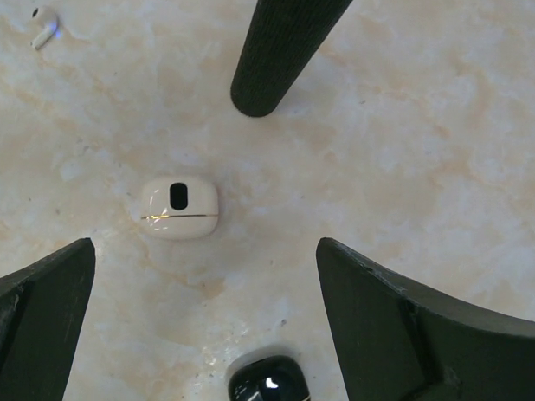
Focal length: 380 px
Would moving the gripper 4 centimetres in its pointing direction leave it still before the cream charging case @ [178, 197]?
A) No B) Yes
B
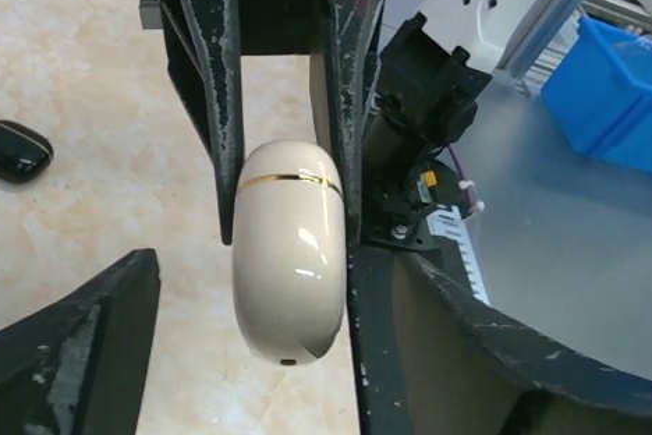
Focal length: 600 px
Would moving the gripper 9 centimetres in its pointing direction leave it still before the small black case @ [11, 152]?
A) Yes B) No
A
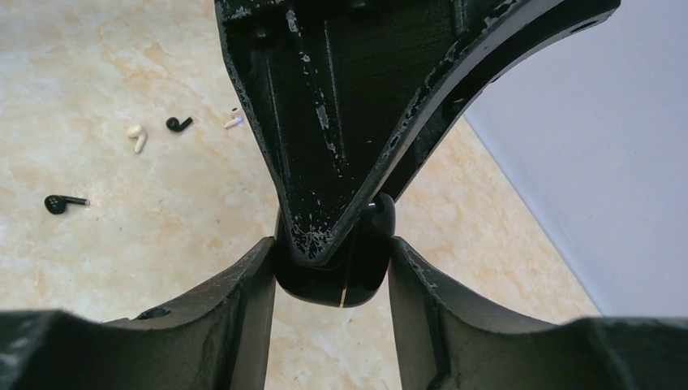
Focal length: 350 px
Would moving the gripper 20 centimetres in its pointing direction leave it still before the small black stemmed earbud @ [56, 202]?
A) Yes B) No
B
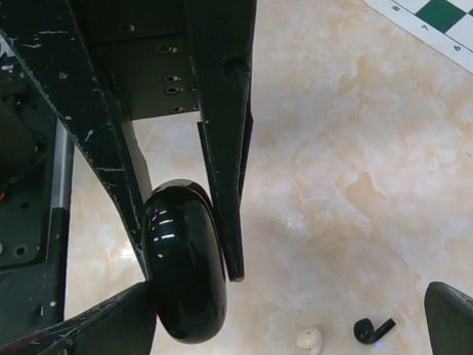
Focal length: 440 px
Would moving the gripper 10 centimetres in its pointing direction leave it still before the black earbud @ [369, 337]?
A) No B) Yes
A
